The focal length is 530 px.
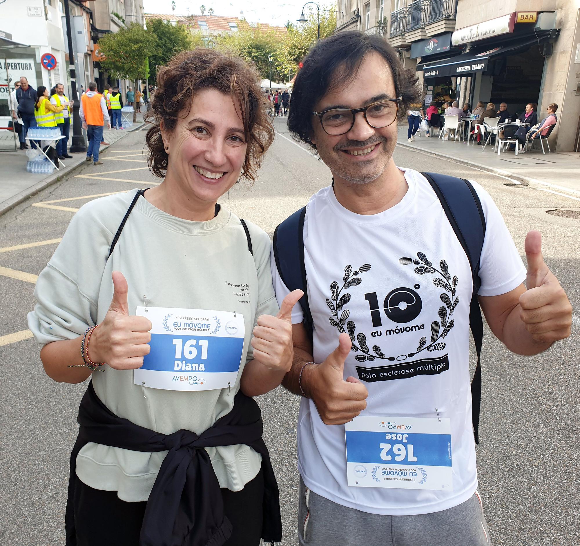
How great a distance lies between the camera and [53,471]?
2.92 meters

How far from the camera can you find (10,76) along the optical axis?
54.9ft

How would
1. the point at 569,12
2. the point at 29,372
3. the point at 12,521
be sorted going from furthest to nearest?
the point at 569,12
the point at 29,372
the point at 12,521

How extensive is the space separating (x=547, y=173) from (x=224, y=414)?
519 inches

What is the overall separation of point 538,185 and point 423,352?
1125cm

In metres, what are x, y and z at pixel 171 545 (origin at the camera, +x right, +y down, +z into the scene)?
(-0.33, 0.77, 1.50)

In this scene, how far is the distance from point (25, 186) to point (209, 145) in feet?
34.5

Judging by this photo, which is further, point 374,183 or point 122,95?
point 122,95

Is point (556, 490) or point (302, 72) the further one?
point (556, 490)

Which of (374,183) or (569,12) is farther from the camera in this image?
(569,12)

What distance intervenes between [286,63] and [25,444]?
176 ft

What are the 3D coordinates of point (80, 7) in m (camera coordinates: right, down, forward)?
(-12.98, -16.47, 32.88)

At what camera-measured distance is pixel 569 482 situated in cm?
280

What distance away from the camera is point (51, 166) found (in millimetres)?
12688

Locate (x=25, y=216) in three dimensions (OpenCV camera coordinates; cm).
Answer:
(-430, -91, 862)

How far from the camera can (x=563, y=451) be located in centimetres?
305

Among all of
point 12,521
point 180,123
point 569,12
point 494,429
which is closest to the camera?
point 180,123

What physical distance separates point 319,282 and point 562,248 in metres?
6.18

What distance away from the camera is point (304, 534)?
5.54 ft

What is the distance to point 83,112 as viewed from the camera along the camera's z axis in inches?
580

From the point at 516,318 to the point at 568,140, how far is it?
1801cm

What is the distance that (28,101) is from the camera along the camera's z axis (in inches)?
591

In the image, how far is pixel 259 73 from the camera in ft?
6.19
